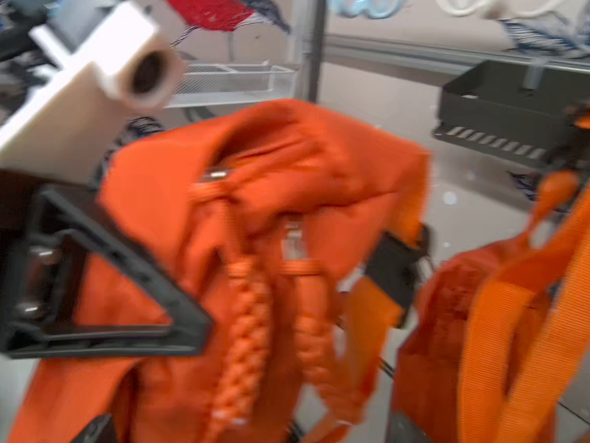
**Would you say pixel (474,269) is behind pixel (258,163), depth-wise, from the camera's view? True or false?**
true

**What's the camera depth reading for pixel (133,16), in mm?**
approximately 128 mm

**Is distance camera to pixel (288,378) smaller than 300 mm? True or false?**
true

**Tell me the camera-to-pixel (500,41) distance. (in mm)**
approximately 578 mm

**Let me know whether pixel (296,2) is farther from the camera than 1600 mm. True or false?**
false

